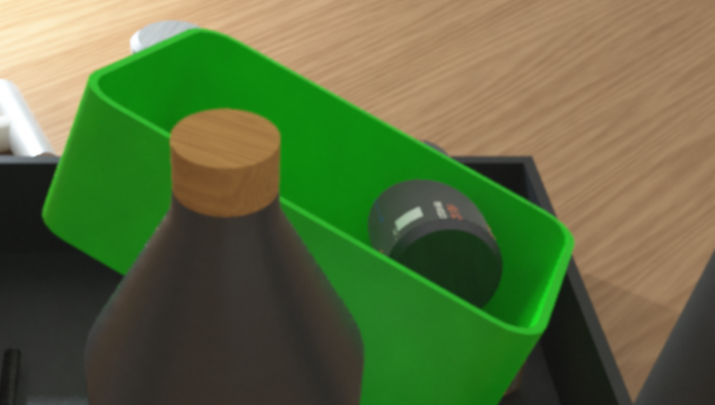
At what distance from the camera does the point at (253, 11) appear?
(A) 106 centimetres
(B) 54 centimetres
(A) 106 centimetres

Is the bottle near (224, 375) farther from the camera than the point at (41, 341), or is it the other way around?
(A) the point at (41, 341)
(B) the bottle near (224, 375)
(A) the point at (41, 341)

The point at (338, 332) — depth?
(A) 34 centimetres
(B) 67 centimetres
(A) 34 centimetres

